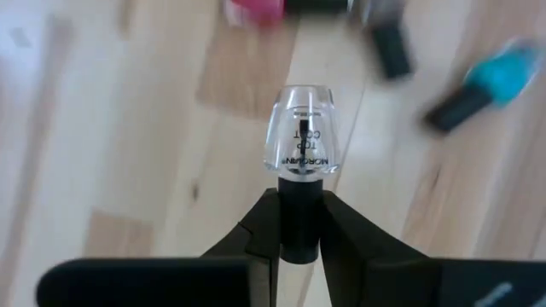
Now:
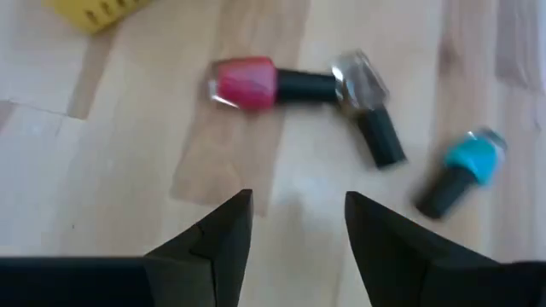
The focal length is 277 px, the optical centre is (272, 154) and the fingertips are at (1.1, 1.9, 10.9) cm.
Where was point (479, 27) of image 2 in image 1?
out of view
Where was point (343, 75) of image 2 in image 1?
out of view
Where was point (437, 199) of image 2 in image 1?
[446, 115]
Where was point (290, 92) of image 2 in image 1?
[303, 3]
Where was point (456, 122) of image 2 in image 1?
[496, 34]
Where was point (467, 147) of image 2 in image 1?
[496, 64]
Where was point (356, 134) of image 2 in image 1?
[371, 46]
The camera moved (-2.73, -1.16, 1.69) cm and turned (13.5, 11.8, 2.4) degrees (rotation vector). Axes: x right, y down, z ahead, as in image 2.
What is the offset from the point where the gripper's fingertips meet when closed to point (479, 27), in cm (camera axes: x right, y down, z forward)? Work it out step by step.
Match in image 1: out of view, so can't triangulate
Estimated depth ≈ 18.5 cm
Right of the camera ≈ 14.0 cm
Down from the camera ≈ -8.6 cm
From the fingertips = (right, down, depth) - fingertips = (14.0, -8.6, 18.5) - (1.1, 1.9, 10.9) = (12.9, -10.5, 7.6) cm
Is that point where the fingertips would close? no
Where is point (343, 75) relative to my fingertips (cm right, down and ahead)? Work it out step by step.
Match in image 1: out of view, so can't triangulate
Estimated depth ≈ 14.8 cm
Right of the camera = (x - centre x) · depth / focal length = (343 - 272) · 14.8 / 277 = 3.8 cm
Down from the camera = (y - centre y) · depth / focal length = (75 - 154) · 14.8 / 277 = -4.2 cm
From the fingertips = (right, down, depth) - fingertips = (3.8, -4.2, 14.8) - (1.1, 1.9, 10.9) = (2.7, -6.1, 3.9) cm
Is that point where the fingertips would close? no
